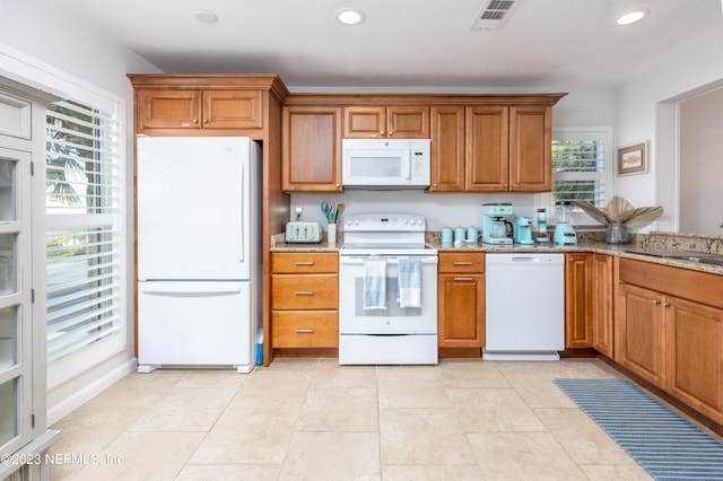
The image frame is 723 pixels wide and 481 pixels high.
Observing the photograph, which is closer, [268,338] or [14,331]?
[14,331]

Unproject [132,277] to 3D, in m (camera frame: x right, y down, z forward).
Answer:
(-1.74, 0.28, 2.89)

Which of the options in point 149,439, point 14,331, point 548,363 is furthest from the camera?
point 548,363

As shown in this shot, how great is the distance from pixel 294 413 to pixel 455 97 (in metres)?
2.74

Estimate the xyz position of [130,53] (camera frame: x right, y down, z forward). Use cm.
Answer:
(-174, -141, 287)

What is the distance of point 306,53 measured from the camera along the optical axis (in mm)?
2922

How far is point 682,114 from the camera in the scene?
11.8 feet

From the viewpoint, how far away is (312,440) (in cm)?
197

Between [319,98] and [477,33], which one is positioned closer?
[477,33]

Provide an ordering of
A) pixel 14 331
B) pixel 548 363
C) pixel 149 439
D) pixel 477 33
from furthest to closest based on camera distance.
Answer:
pixel 548 363
pixel 477 33
pixel 149 439
pixel 14 331

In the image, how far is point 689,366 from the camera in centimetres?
210

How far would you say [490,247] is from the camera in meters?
3.06

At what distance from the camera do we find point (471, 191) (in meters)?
3.37

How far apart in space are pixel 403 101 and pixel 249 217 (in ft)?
5.37

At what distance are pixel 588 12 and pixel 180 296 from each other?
330 cm

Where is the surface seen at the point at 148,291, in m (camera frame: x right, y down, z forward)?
(-1.56, 0.38, 2.79)

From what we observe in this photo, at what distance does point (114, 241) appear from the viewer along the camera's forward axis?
2.70m

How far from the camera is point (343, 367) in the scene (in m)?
2.94

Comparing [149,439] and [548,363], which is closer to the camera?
[149,439]

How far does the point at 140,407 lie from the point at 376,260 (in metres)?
1.81

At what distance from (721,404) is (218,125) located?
11.4 ft

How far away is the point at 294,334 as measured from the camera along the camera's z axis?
3020 mm

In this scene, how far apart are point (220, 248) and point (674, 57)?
379 cm
